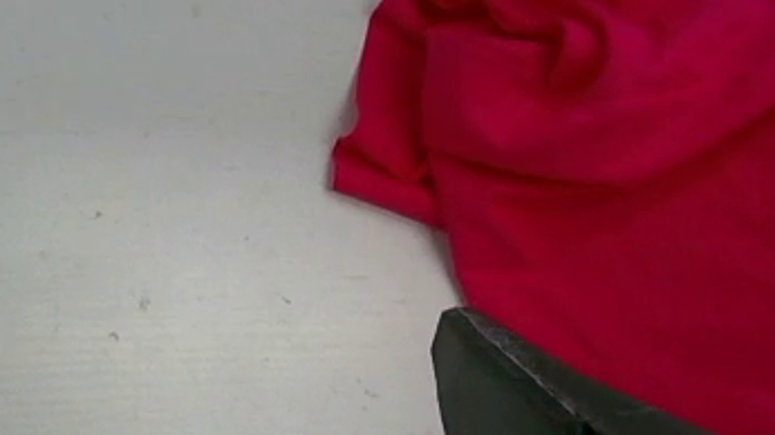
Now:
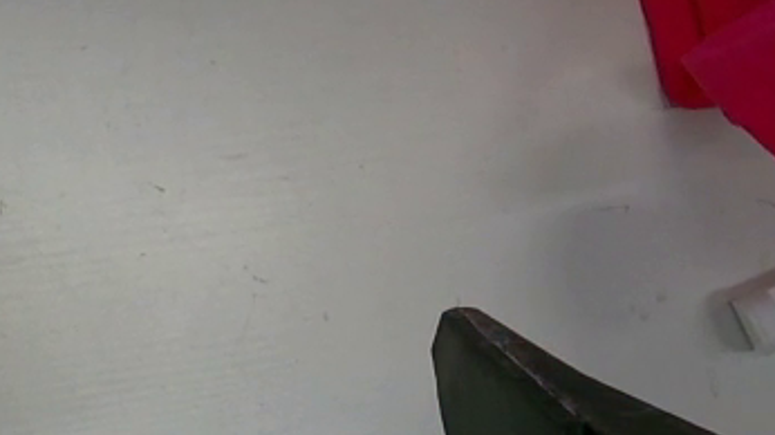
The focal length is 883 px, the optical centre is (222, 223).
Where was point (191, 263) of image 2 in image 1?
[309, 371]
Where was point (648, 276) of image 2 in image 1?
hidden
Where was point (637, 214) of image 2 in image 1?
hidden
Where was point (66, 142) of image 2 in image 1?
[207, 251]
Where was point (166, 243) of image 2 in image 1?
[288, 350]
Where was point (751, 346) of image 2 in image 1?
out of view
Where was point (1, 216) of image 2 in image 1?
[145, 311]
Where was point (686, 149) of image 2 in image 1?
out of view
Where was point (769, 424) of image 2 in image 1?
out of view
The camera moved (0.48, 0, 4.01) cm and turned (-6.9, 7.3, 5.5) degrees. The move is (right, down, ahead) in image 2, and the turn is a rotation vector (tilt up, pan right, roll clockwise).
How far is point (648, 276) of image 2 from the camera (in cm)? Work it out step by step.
In image 1: hidden, so can't triangulate
Depth ≈ 44.9 cm
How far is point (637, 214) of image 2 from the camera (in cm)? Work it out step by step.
In image 1: hidden, so can't triangulate
Depth ≈ 45.6 cm
